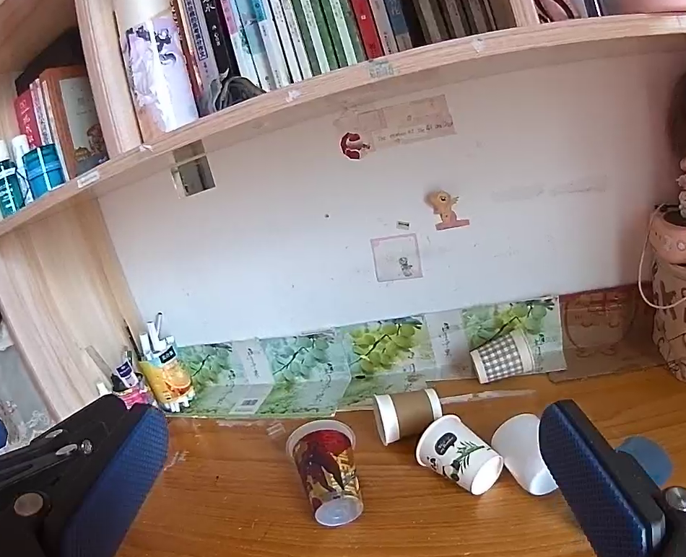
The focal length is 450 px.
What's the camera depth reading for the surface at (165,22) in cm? 37.3cm
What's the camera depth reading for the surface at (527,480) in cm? 39.9cm
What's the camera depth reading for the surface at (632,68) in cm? 46.7cm
